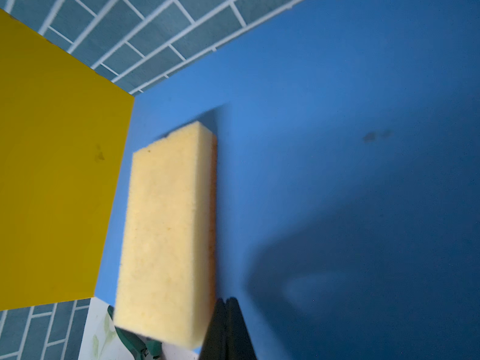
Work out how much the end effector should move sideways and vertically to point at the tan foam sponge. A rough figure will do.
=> left by 3 centimeters, up by 1 centimeter
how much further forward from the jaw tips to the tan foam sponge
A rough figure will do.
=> around 3 centimeters
